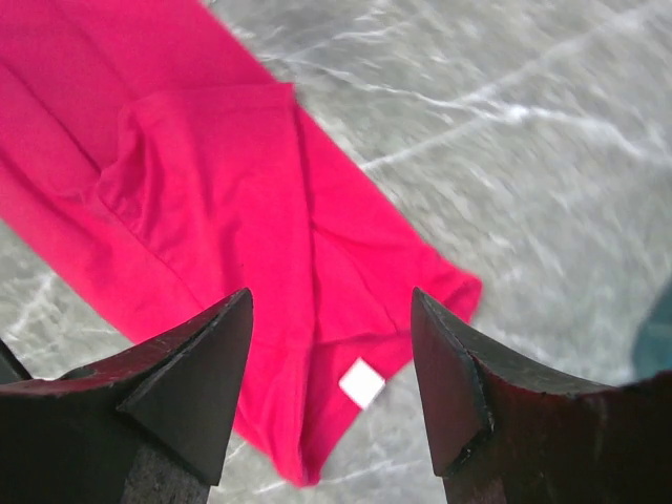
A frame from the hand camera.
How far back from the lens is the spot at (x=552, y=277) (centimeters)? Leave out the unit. 32.4
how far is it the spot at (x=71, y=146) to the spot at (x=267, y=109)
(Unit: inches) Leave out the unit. 6.3
